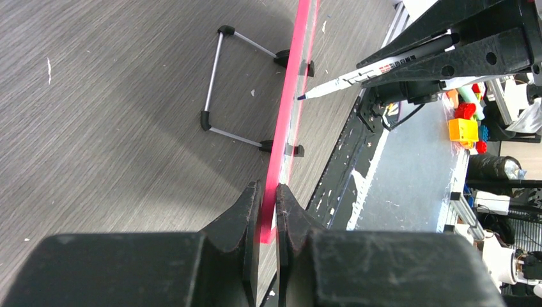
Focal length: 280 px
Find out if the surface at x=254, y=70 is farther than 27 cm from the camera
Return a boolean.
True
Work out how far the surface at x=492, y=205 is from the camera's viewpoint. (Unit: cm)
Estimated at 308.1 cm.
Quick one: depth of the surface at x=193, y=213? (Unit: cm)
Around 34.6 cm.
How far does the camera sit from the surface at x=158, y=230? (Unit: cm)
Around 31.8 cm.
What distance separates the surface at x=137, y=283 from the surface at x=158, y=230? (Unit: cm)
Looks like 31.9 cm.
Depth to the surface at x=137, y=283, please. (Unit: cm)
Close to 3.0 cm.
